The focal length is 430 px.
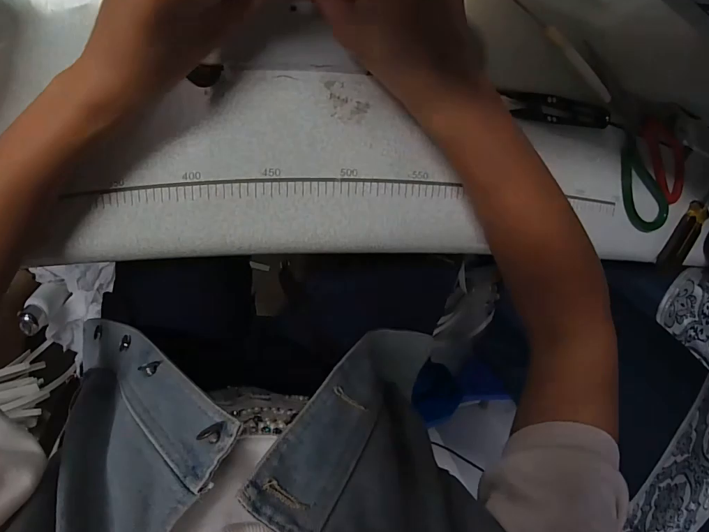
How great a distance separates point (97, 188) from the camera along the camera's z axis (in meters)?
0.23

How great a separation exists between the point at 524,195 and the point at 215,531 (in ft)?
0.86

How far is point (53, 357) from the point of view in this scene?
2.651ft

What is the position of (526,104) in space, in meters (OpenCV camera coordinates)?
(0.129, -0.119, 0.280)

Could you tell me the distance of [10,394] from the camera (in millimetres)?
632

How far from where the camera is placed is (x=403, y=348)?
1.516ft

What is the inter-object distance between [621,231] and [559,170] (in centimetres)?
10.4

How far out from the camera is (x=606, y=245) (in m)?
0.34

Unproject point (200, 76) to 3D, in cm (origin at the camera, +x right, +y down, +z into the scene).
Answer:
(-8.8, -11.7, 22.9)

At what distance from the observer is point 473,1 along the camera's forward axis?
249 mm

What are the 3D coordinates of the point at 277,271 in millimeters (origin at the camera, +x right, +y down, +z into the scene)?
(-110, 8, 603)

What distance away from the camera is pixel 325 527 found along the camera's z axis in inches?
7.59

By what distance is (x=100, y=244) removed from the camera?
247mm

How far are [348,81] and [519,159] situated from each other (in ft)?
0.37

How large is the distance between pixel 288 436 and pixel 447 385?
0.88 meters

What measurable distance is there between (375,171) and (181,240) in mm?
135

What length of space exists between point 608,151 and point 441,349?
724 millimetres

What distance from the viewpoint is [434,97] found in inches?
8.57
